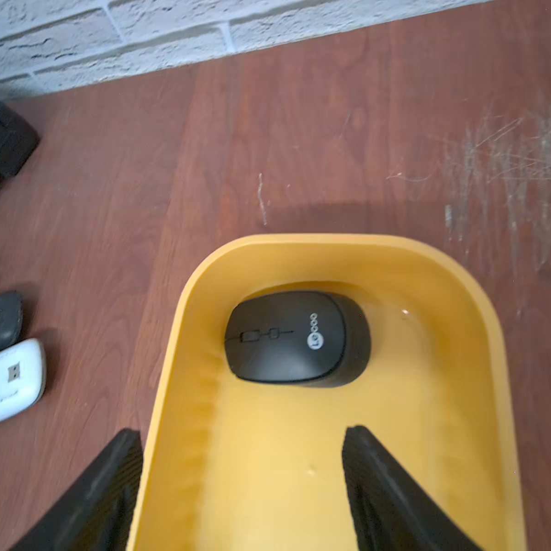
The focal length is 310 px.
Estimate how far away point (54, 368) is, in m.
0.285
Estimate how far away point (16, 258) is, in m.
0.352
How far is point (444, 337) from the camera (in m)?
0.179
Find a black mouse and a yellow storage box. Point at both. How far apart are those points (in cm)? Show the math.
Black mouse: pixel (295, 339), depth ≈ 19.3 cm
Yellow storage box: pixel (486, 306), depth ≈ 14.0 cm
Difference across the image ≈ 8.2 cm
Depth difference = 19.3 − 14.0 = 5.3 cm
Total distance = √(difference across the image² + depth difference²) = √(8.2² + 5.3²) = 9.8 cm
